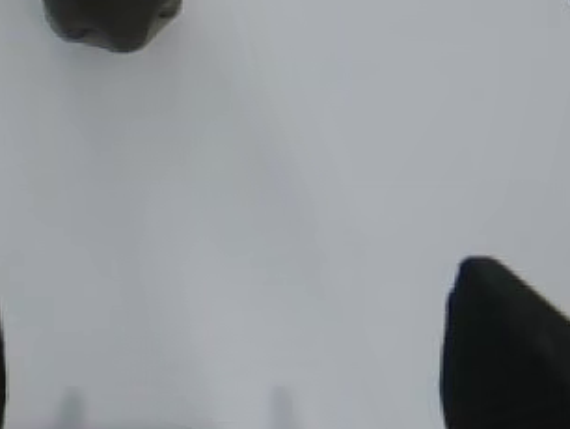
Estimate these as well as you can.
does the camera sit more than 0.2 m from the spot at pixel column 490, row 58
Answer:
yep
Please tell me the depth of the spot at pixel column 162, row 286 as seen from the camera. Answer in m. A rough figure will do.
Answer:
0.30 m or so.
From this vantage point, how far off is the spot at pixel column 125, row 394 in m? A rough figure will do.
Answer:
0.28 m or so.
